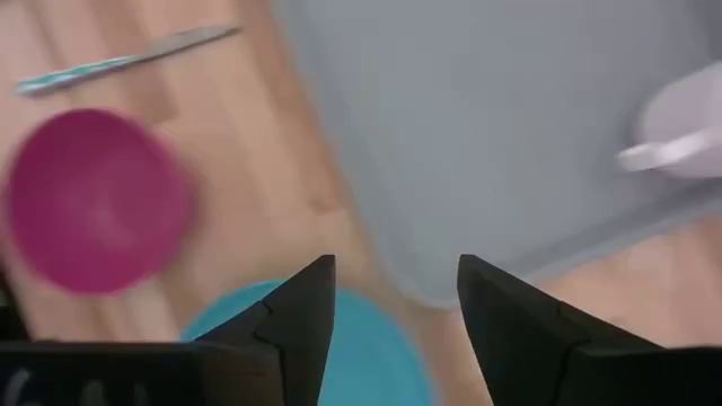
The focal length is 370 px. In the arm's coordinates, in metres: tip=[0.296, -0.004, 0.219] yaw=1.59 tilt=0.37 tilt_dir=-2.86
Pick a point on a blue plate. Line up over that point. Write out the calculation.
Blue plate: at (377, 373)
Spot straight below the gripper: (398, 225)
Error right in the image: about -0.017 m
Error up in the image: about -0.126 m
Image right, in the arm's axes = (cos(yaw), sin(yaw)) = (cos(1.59), sin(1.59)) = (-0.019, 1.000)
Image up, in the arm's axes = (-sin(yaw), cos(yaw)) = (-1.000, -0.019)
Move = error right * image right + error up * image up = -0.017 * (-0.019, 1.000) + (-0.126) * (-1.000, -0.019) = (0.126, -0.015) m
Goal = tip + move = (0.296, -0.004) + (0.126, -0.015) = (0.422, -0.019) m
Distance to move = sqrt(0.126^2 + (-0.015)^2) = 0.127 m
Lined up to begin with (within 0.02 m)? 0.127 >= 0.02, so no
